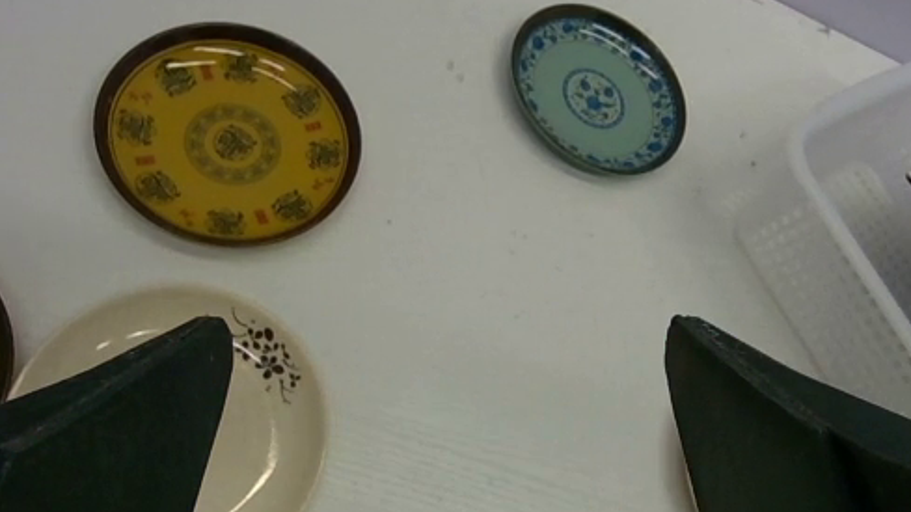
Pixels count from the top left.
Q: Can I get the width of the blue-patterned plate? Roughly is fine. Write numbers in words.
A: fifteen centimetres
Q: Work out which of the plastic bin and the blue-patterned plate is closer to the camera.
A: the plastic bin
